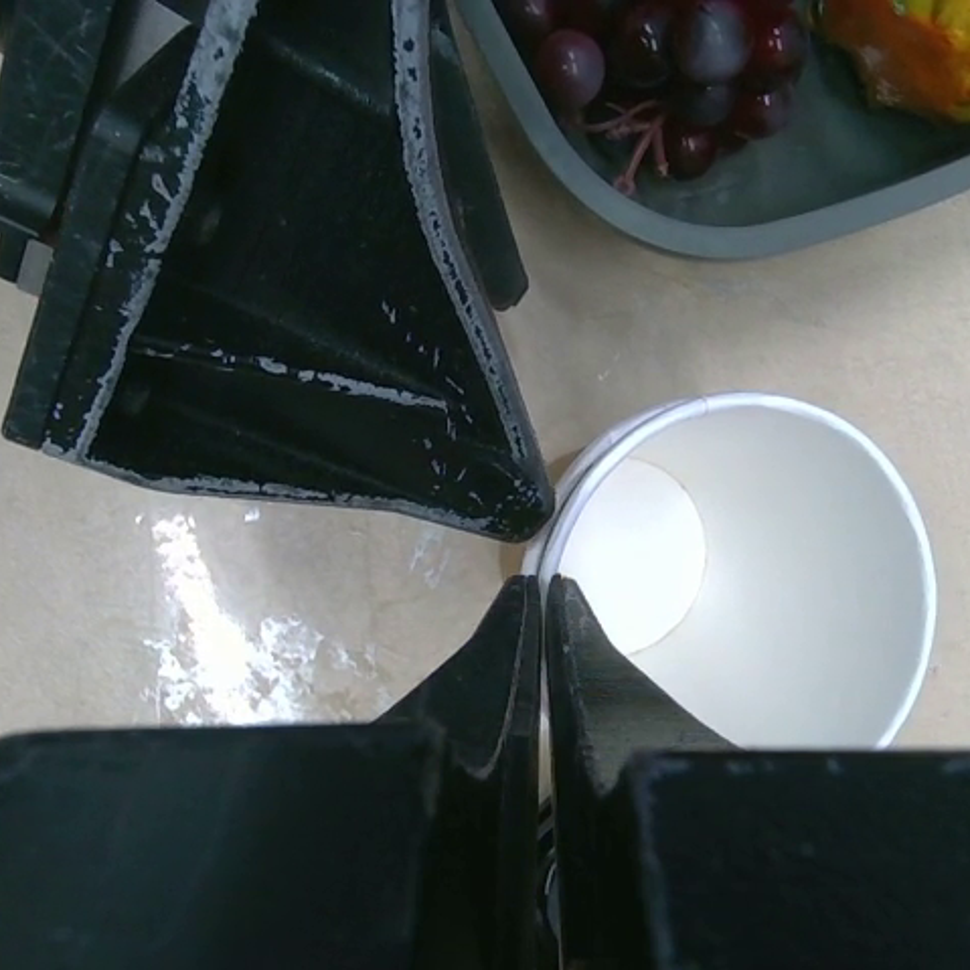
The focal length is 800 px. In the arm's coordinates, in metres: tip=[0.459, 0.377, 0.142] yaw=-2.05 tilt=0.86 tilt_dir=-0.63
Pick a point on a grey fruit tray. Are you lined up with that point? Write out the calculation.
Grey fruit tray: at (853, 167)
Going straight down, the gripper lands at: (490, 542)
Gap right in the picture ~ 0.125 m
Gap up in the picture ~ 0.128 m
Picture right, in the arm's axes = (cos(yaw), sin(yaw)) = (cos(-2.05), sin(-2.05)) = (-0.461, -0.887)
Picture up, in the arm's axes = (-sin(yaw), cos(yaw)) = (0.887, -0.461)
Move = gap right * picture right + gap up * picture up = 0.125 * (-0.461, -0.887) + 0.128 * (0.887, -0.461) = (0.056, -0.170) m
New position = tip + move = (0.459, 0.377) + (0.056, -0.170) = (0.515, 0.207) m
Length of the move = sqrt(0.056**2 + (-0.170)**2) = 0.179 m
Lined up (within 0.02 m)? 0.179 >= 0.02, so no
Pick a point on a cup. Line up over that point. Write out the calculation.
Cup: at (742, 541)
Going straight down, the gripper lands at: (490, 542)
Gap right in the picture ~ 0.064 m
Gap up in the picture ~ 0.004 m
Picture right, in the arm's axes = (cos(yaw), sin(yaw)) = (cos(-2.05), sin(-2.05)) = (-0.461, -0.887)
Picture up, in the arm's axes = (-sin(yaw), cos(yaw)) = (0.887, -0.461)
Move = gap right * picture right + gap up * picture up = 0.064 * (-0.461, -0.887) + 0.004 * (0.887, -0.461) = (-0.026, -0.059) m
New position = tip + move = (0.459, 0.377) + (-0.026, -0.059) = (0.433, 0.318) m
Length of the move = sqrt((-0.026)**2 + (-0.059)**2) = 0.064 m
Lined up before the move (within 0.02 m)? 0.064 >= 0.02, so no
